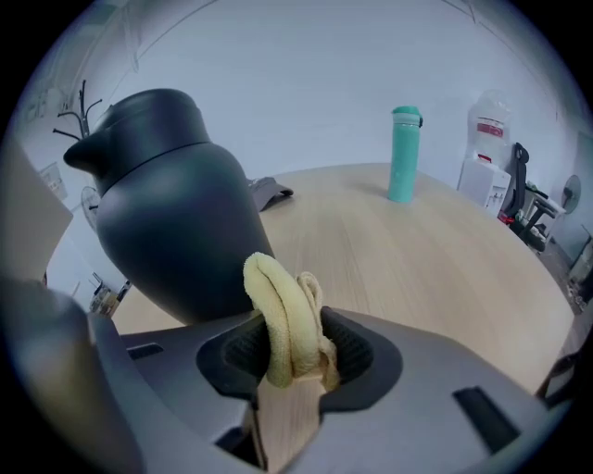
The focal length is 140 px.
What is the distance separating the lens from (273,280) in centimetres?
9.7

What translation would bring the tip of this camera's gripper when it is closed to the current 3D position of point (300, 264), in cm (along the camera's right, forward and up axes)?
(1.0, 10.9, 1.3)

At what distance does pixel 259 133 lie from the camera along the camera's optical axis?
2.387 ft

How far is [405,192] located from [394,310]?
0.305 meters

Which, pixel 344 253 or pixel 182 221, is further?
pixel 344 253

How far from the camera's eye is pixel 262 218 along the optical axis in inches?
14.55

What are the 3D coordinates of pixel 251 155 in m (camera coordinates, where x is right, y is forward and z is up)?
(-0.306, 0.811, 0.545)

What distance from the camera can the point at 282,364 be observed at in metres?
0.080

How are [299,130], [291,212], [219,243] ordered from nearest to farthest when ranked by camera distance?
[219,243], [291,212], [299,130]

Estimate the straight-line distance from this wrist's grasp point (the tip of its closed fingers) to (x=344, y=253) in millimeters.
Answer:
140

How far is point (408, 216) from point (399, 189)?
0.083 meters

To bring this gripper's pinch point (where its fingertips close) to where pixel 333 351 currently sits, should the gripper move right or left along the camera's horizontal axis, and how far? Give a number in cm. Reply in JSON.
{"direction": "right", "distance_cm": 3.1}

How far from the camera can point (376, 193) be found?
1.242 feet

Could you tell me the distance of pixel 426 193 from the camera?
0.336 metres

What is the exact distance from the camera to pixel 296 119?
2.195ft

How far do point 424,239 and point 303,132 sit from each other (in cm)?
82.9

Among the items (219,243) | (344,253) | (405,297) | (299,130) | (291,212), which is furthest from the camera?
(299,130)

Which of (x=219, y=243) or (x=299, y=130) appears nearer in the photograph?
(x=219, y=243)

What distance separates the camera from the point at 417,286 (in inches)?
5.66

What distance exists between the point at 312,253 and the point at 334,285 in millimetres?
71

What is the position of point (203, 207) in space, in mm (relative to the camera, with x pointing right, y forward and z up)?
(-54, 71, 18)

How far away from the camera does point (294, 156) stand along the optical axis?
2.638 feet

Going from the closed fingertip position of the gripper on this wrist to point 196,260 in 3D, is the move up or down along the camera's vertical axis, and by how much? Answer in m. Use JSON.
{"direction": "up", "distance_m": 0.040}

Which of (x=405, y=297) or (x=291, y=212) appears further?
(x=291, y=212)

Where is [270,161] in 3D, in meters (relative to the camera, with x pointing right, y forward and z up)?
(-0.185, 0.833, 0.499)

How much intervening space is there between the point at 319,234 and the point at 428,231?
0.217 metres

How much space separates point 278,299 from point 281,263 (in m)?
0.132
